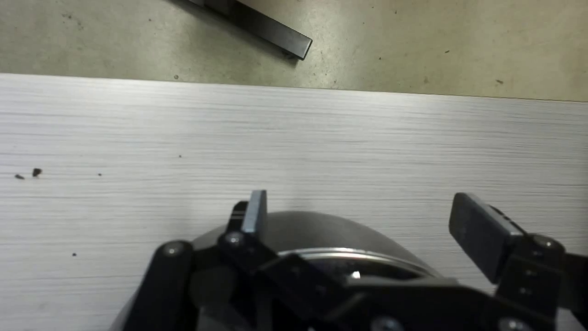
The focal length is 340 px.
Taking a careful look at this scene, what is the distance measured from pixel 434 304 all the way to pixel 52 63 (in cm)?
131.8

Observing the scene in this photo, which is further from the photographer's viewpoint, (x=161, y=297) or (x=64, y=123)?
(x=64, y=123)

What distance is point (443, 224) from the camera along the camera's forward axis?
0.277 meters

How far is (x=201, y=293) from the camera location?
0.112 metres

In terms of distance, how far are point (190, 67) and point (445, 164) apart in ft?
3.366

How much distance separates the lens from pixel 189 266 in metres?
0.101

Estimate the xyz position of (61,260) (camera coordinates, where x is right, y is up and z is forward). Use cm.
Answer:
(-16.2, -6.6, 23.5)

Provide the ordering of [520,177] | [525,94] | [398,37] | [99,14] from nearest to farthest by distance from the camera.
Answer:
1. [520,177]
2. [99,14]
3. [398,37]
4. [525,94]

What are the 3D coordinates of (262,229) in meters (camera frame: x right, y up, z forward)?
(-0.012, -0.025, 0.134)

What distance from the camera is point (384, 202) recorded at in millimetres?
268

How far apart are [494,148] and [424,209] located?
0.077 m

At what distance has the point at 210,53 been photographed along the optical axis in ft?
3.705

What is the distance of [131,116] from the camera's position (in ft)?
0.774

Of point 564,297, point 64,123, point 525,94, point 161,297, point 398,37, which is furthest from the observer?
point 525,94

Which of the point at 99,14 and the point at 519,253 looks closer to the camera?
the point at 519,253

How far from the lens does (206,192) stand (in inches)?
9.71

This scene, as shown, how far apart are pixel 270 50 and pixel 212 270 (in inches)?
44.36

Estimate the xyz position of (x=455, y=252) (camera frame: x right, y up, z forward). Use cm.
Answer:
(13.5, -7.2, 28.0)

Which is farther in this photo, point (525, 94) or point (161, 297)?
point (525, 94)

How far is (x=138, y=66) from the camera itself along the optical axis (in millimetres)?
1105

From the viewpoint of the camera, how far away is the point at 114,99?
0.234 m

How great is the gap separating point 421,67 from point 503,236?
1.225 meters

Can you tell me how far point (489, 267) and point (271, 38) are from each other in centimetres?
106.1
